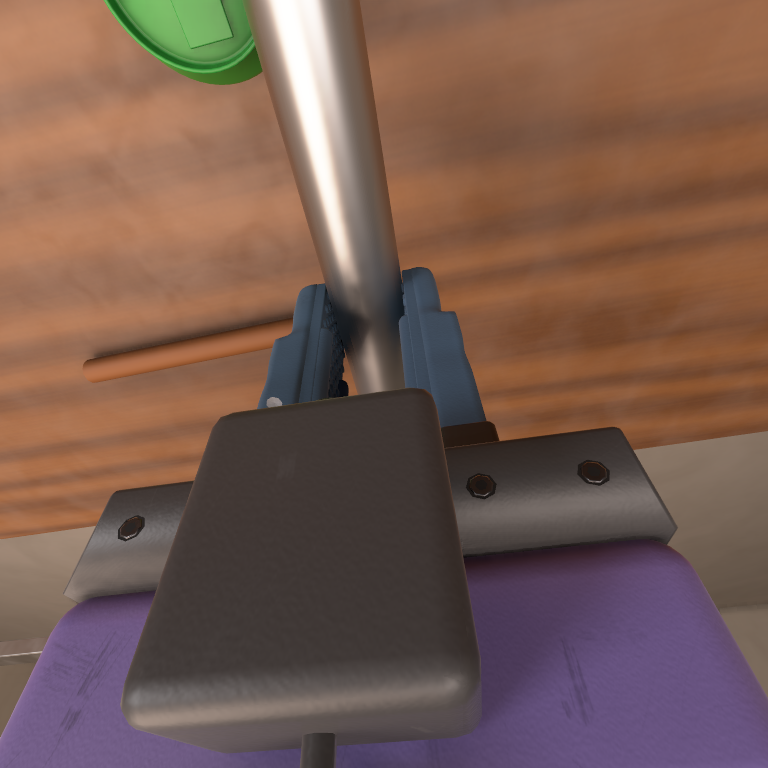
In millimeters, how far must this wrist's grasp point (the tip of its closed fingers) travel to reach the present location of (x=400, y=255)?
126

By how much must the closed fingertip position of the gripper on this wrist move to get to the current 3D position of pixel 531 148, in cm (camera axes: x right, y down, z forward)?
(8.5, -10.0, 7.3)

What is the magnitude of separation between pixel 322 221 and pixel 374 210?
15 millimetres

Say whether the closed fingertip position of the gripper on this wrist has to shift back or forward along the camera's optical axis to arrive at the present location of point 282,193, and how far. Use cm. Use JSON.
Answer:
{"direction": "forward", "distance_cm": 8.5}

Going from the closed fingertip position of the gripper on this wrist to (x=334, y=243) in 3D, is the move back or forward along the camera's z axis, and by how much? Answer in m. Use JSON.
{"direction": "back", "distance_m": 0.033}

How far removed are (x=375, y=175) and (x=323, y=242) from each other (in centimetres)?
2.4

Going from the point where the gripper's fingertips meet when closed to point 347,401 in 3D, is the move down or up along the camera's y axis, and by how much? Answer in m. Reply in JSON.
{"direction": "down", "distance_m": 0.030}

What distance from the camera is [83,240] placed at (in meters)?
0.256

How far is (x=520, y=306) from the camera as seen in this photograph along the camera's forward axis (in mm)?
298

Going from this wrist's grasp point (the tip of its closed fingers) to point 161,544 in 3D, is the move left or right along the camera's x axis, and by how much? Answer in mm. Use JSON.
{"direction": "left", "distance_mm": 32}

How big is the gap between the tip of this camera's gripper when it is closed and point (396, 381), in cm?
2.9

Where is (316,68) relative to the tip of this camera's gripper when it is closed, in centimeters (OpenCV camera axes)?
(-1.0, -4.2, -6.2)

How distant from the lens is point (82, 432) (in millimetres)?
375

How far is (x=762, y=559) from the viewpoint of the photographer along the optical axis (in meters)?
2.382

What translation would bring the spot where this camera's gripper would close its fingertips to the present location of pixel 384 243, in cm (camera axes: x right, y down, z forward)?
(0.5, -1.5, -2.9)

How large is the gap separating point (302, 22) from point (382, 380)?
10.4cm

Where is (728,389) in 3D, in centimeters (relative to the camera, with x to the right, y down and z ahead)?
(29.6, 0.5, 36.2)

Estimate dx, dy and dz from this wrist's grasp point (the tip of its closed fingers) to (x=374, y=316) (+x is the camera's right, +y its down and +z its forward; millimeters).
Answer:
(2, 5, -16)

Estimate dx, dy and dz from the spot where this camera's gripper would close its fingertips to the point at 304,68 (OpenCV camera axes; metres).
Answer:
(-0.013, -0.043, -0.062)

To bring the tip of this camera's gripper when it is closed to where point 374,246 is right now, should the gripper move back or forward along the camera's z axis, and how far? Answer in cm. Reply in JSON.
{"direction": "back", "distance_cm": 3.1}
